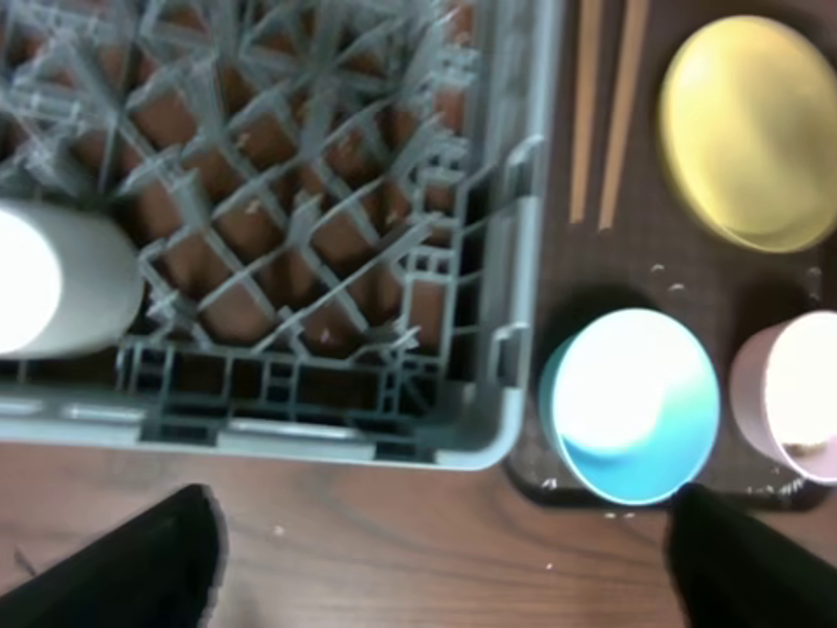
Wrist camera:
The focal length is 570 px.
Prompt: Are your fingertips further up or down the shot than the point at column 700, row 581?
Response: In the shot, the fingertips appear further up.

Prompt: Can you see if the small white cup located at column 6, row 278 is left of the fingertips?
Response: yes

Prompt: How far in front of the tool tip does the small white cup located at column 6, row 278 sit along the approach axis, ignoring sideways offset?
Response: It's 4.9 in.

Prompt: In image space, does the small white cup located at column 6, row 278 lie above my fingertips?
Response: Yes.

